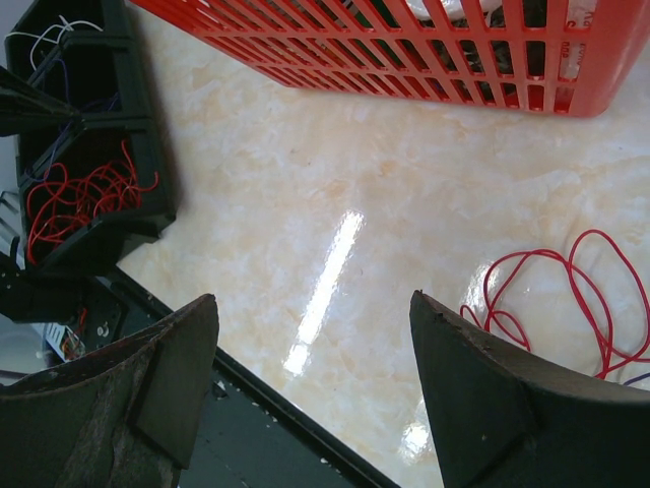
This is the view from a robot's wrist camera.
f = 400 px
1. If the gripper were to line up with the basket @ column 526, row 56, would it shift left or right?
Hmm, right.
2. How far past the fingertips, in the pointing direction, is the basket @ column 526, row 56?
0.11 meters or so.
